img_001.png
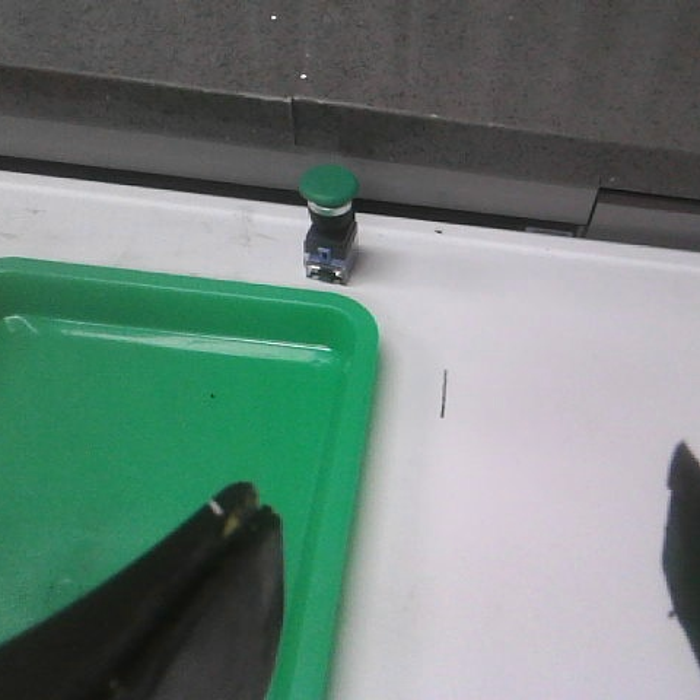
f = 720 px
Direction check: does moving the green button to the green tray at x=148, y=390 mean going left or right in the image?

left

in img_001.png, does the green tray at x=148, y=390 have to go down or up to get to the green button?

up

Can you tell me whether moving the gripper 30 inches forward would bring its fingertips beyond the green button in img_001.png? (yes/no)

Yes.

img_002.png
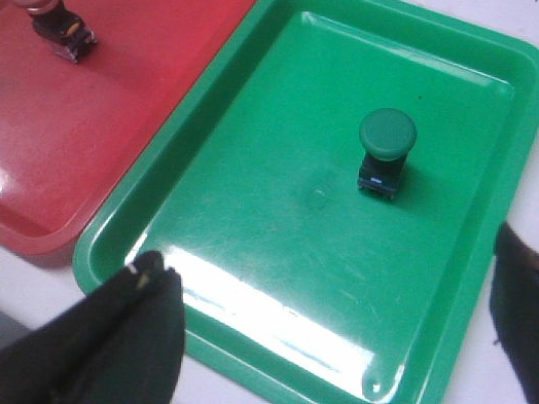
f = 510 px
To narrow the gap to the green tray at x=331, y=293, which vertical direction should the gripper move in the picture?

down

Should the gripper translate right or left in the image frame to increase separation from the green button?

left

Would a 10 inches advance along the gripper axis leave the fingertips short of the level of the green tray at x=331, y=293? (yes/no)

No.

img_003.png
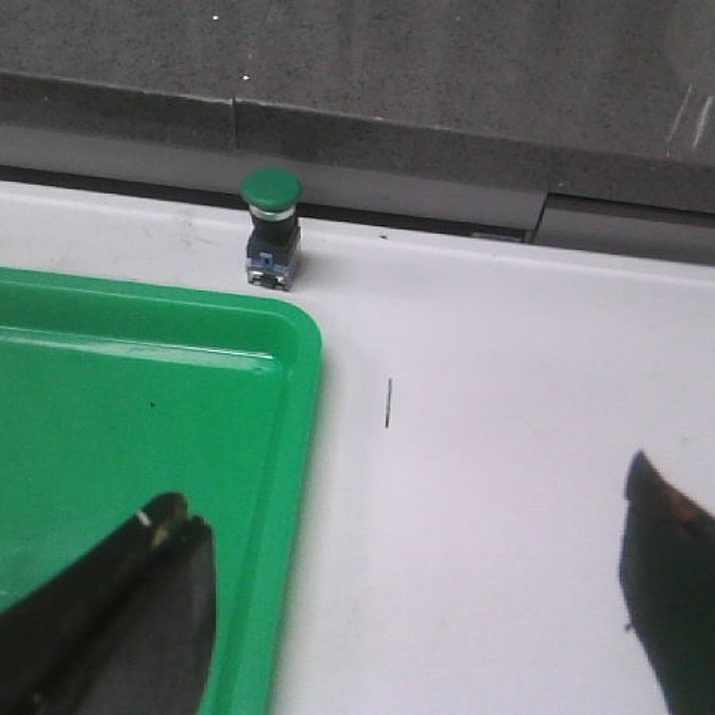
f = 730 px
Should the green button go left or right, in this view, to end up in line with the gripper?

right

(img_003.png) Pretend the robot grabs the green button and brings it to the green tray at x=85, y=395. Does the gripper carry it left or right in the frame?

left

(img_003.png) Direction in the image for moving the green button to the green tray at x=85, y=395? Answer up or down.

down

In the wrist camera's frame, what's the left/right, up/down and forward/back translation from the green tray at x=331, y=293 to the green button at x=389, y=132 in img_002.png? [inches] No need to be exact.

right 1, up 4, back 1

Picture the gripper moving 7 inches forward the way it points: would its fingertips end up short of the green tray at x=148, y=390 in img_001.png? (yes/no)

Yes.

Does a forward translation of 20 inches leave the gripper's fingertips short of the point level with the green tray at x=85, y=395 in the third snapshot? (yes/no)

No.

